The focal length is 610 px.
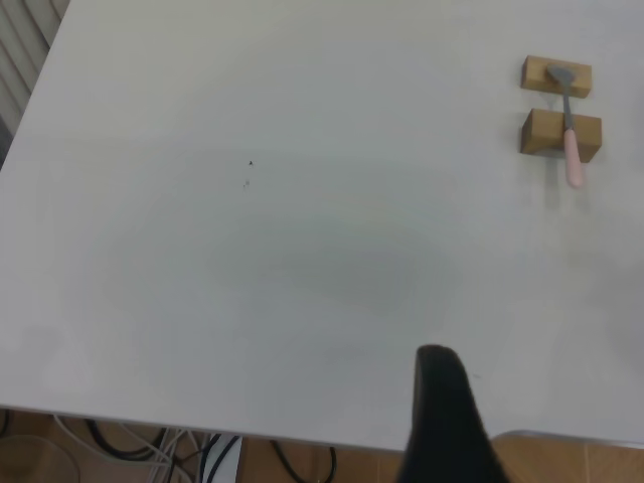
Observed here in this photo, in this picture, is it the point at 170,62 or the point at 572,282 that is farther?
the point at 170,62

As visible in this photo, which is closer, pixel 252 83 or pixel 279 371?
pixel 279 371

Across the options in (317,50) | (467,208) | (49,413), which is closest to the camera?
(49,413)

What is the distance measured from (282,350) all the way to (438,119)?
25.8 centimetres

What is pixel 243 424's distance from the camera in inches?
17.45

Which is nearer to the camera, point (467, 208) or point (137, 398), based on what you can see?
point (137, 398)

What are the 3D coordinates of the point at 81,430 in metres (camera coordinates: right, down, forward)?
(-0.473, 0.346, 1.189)

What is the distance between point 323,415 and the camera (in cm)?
44.7

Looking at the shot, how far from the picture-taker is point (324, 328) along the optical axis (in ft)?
1.555

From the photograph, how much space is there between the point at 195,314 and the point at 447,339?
0.194 meters

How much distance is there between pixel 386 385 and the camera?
0.457 metres

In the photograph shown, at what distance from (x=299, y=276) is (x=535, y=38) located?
344mm

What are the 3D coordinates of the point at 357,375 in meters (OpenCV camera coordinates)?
(0.022, 0.095, 0.459)

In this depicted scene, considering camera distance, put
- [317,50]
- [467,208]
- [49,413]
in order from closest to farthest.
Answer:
1. [49,413]
2. [467,208]
3. [317,50]

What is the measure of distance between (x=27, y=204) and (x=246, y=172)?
0.180 m

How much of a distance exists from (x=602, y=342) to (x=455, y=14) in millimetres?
350

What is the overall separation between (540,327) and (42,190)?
0.419 meters

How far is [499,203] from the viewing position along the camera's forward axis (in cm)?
52.8

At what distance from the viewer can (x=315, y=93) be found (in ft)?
1.885

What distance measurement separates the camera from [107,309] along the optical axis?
1.559ft

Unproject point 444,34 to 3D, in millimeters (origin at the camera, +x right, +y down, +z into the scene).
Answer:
(114, -211, 611)

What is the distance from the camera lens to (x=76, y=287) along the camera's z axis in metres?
0.482

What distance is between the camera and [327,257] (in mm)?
501
